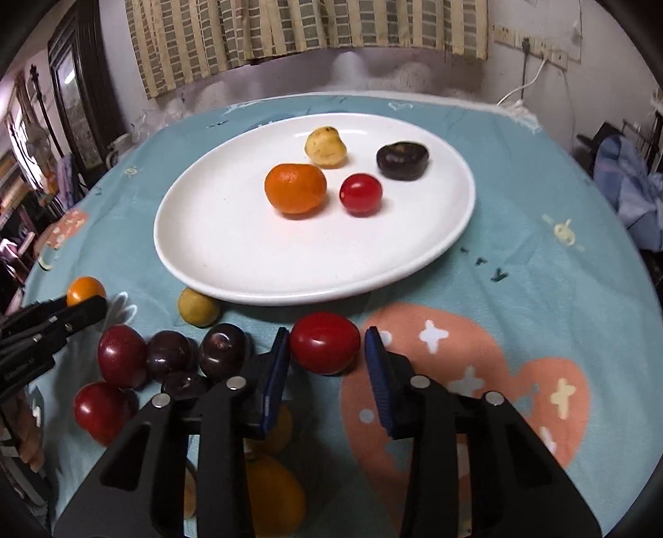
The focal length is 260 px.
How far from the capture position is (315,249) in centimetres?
16.4

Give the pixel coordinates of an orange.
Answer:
[274, 499]

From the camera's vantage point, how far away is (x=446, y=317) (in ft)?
0.416

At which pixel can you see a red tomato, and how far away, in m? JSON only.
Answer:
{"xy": [324, 349], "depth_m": 0.106}

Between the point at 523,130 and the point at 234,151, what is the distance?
0.407 m

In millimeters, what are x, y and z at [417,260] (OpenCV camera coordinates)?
(40, -4, 111)

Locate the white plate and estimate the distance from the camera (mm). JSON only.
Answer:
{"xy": [232, 244], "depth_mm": 177}

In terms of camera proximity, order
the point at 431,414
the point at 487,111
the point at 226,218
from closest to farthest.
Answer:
the point at 431,414 → the point at 226,218 → the point at 487,111

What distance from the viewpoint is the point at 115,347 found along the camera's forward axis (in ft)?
0.331

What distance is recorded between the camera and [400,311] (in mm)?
134

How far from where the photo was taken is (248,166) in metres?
0.247

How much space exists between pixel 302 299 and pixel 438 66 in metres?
0.999

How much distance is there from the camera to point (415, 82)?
71.1 cm

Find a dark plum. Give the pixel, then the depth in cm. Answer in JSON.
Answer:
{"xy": [402, 160], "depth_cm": 19.0}

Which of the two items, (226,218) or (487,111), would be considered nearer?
(226,218)

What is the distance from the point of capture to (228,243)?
0.179 metres

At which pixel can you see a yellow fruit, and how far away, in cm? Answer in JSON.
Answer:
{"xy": [326, 147], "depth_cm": 20.8}

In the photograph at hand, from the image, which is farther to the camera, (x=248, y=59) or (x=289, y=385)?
(x=248, y=59)

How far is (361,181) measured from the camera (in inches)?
6.50

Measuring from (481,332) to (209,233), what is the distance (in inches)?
7.91

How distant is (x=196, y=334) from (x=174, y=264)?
4.4cm

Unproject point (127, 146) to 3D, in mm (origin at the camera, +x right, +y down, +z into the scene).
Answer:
(-801, -493, 685)
